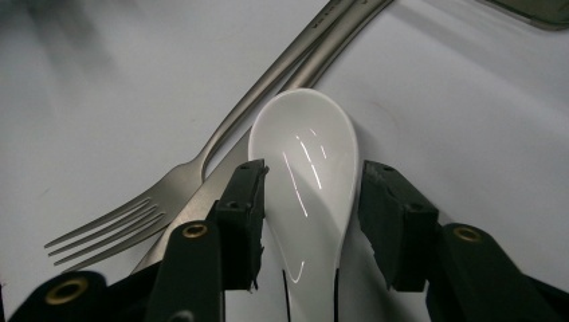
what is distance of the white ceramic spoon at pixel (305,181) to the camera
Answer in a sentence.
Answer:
The depth is 11.1 centimeters.
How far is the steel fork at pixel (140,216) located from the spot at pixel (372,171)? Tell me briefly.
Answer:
approx 10.6 centimeters
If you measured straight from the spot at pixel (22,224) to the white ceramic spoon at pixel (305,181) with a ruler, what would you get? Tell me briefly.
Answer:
Roughly 15.4 centimeters in a straight line.
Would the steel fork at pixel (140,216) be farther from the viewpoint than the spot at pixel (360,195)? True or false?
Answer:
true
